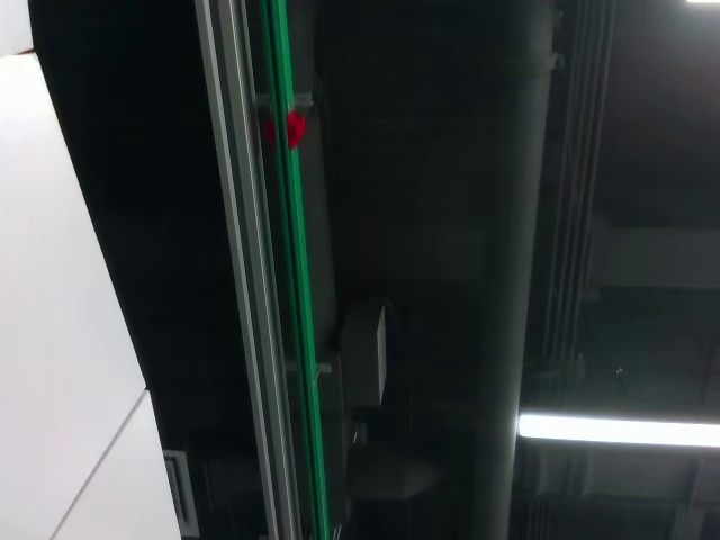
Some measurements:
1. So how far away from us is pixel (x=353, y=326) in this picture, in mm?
I'd say 2643 mm.
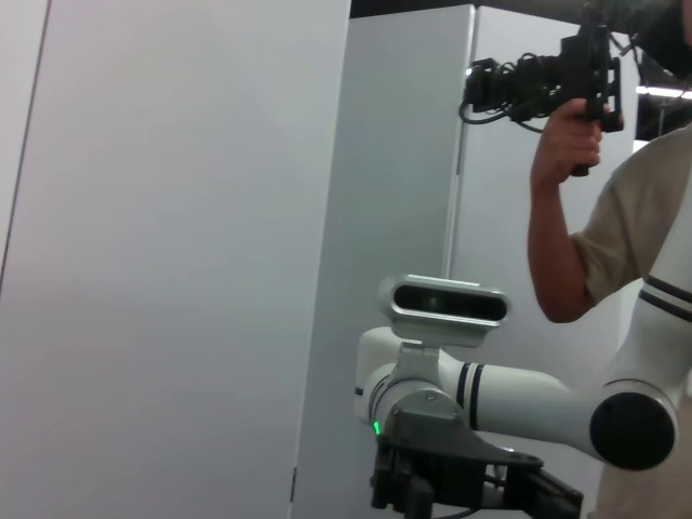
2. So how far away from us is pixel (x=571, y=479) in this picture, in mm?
I'd say 1401 mm.
